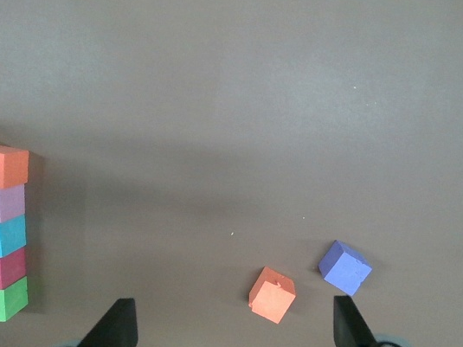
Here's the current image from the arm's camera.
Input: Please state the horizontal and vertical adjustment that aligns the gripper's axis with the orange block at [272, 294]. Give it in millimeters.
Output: right 38 / down 180
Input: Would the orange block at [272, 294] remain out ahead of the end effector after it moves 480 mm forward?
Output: No
